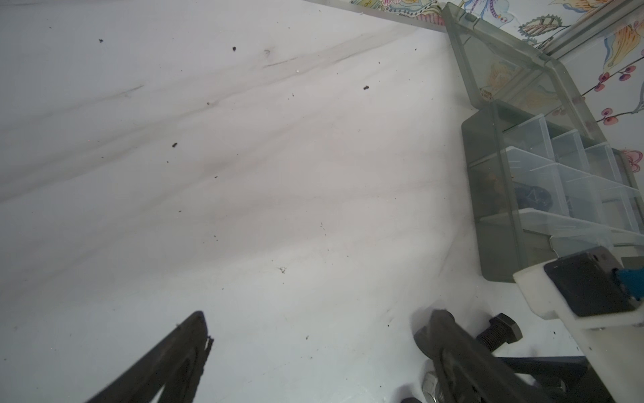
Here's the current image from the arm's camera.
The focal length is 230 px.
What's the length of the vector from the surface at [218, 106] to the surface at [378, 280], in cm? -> 20.5cm
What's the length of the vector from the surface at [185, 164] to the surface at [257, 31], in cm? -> 15.2cm
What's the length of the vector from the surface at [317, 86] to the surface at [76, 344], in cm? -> 26.2cm
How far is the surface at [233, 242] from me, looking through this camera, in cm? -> 17.5cm
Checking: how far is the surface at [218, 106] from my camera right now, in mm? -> 198mm
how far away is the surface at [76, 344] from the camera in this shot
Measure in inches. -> 5.2in
